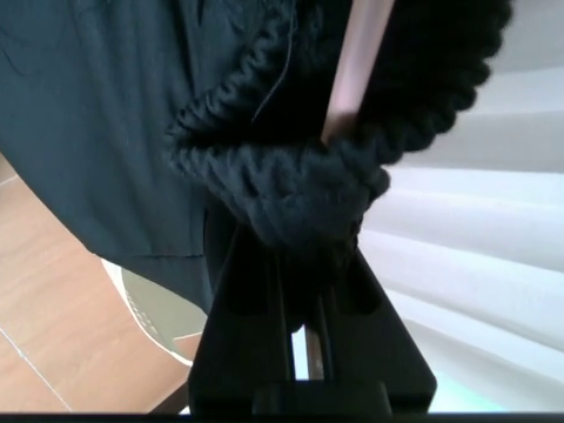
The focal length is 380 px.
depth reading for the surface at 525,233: 26 inches
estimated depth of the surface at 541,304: 27 inches
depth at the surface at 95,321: 41 inches
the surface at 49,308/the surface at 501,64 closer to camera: the surface at 501,64
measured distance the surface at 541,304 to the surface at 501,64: 17 inches
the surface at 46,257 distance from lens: 37 inches
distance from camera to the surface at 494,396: 35 inches
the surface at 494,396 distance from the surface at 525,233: 18 inches
